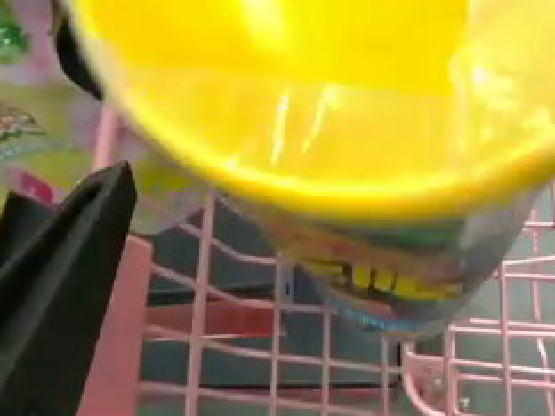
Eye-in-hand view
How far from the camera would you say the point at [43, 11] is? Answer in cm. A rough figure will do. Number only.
25
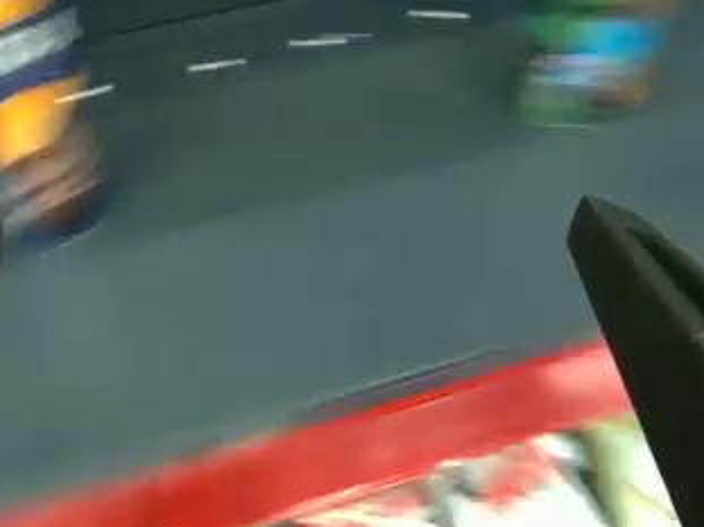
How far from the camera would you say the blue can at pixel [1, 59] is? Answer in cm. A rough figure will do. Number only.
32
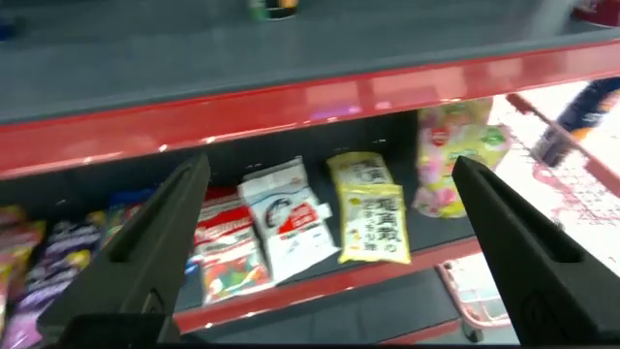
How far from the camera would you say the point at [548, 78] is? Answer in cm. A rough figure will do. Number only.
34
